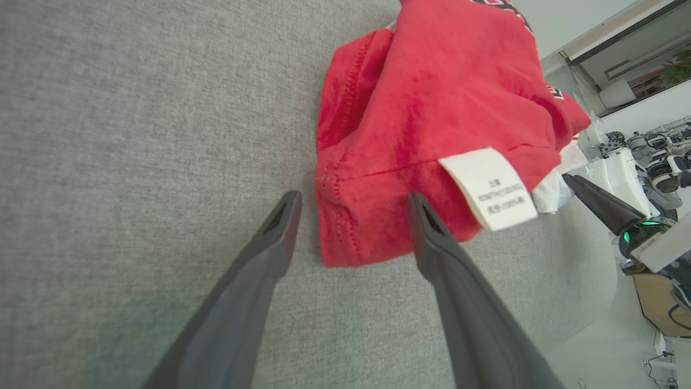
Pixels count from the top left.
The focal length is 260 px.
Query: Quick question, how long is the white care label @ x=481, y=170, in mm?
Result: I make the white care label @ x=481, y=170 about 33mm.
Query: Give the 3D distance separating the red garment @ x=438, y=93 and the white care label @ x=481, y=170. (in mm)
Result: I'd say 42mm.
